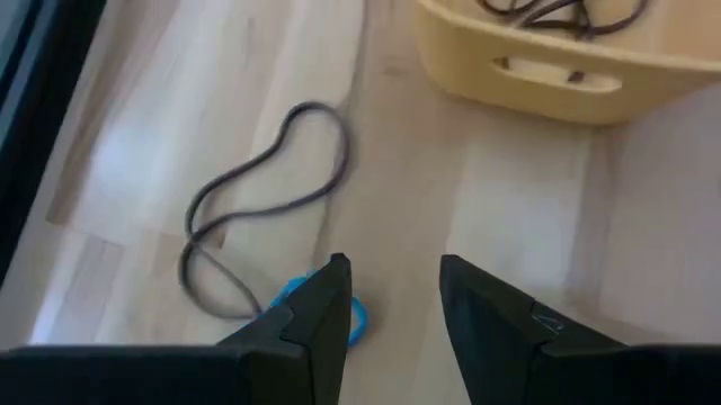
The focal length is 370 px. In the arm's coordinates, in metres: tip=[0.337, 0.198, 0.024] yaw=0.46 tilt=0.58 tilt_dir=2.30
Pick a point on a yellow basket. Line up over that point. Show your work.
Yellow basket: pixel (655, 62)
Where the gripper would land: (404, 271)
Gap right in the image ~ 0.059 m
Gap up in the image ~ 0.043 m
Image right, in the arm's axes = (cos(yaw), sin(yaw)) = (cos(0.46), sin(0.46)) = (0.896, 0.444)
Image up, in the arm's axes = (-sin(yaw), cos(yaw)) = (-0.444, 0.896)
Move = gap right * image right + gap up * image up = 0.059 * (0.896, 0.444) + 0.043 * (-0.444, 0.896) = (0.034, 0.065) m
Target = tip + move = (0.337, 0.198) + (0.034, 0.065) = (0.371, 0.263) m
Distance to move = sqrt(0.034**2 + 0.065**2) = 0.073 m
Lined up already (within 0.02 m)? 0.073 >= 0.02, so no
